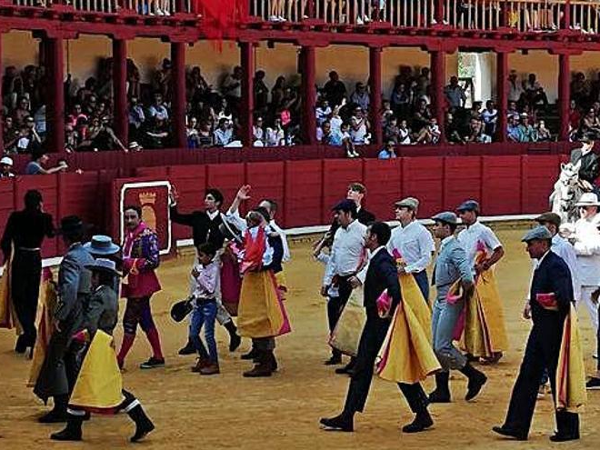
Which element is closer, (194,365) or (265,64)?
(194,365)

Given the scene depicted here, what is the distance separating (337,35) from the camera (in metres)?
30.5

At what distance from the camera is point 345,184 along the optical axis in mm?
28365

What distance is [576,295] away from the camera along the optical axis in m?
13.8

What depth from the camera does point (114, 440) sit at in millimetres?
11182

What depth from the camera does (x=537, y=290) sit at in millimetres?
11182

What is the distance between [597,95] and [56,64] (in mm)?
15566

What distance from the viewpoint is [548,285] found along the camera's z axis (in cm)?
1113

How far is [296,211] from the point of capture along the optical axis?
2749 centimetres

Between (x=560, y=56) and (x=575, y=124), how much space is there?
64.0 inches

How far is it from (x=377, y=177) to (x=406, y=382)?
1785cm

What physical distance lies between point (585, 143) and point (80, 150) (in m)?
8.11

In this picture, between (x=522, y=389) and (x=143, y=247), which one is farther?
(x=143, y=247)

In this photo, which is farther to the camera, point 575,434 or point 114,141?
point 114,141

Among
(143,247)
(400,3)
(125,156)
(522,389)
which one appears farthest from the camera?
(400,3)

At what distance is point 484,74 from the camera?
36960 mm

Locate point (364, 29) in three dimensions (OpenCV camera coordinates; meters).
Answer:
(1.19, -3.63, 30.89)

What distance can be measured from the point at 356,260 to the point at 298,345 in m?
1.85

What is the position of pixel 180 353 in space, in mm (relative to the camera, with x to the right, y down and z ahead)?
(-1072, 1149, 14953)

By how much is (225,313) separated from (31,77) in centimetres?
1277

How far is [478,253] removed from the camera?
13.8 meters

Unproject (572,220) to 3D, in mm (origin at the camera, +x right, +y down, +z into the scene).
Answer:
(3265, -55, 19910)

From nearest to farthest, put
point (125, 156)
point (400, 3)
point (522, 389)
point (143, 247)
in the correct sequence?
point (522, 389) → point (143, 247) → point (125, 156) → point (400, 3)
